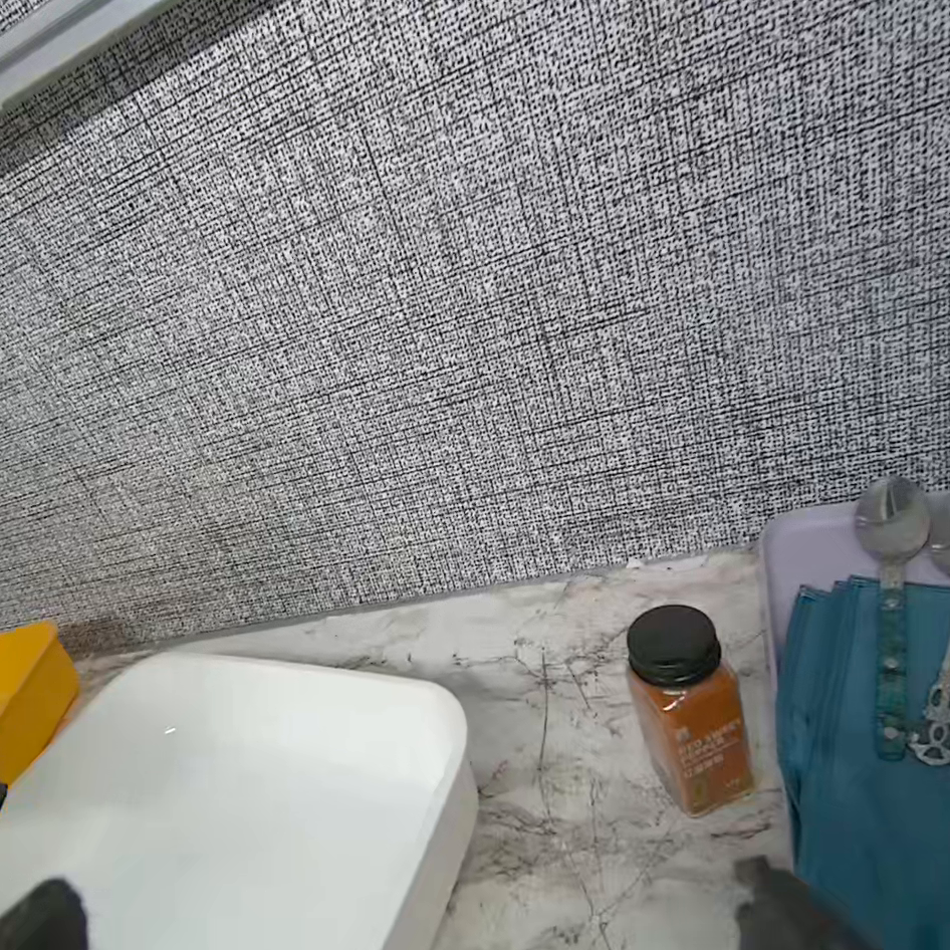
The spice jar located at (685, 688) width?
Best guess: 5.0 centimeters.
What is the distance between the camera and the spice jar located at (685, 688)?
About 33.0 centimeters.
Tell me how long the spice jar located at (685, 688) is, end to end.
About 11.0 centimeters, I think.
